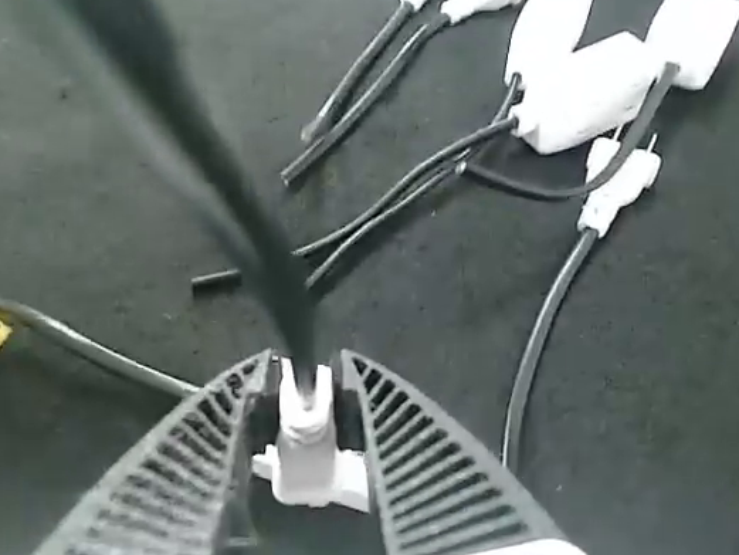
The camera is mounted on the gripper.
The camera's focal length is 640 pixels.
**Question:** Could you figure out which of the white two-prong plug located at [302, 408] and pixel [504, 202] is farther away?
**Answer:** pixel [504, 202]

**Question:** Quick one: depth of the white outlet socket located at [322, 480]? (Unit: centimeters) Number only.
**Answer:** 12.8

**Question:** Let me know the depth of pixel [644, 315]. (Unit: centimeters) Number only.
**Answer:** 20.1

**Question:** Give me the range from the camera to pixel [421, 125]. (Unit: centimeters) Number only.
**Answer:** 25.6

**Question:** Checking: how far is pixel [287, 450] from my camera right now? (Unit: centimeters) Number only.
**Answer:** 12.1

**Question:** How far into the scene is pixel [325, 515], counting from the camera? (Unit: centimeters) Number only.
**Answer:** 16.4

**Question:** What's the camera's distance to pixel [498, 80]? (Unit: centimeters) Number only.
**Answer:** 27.4

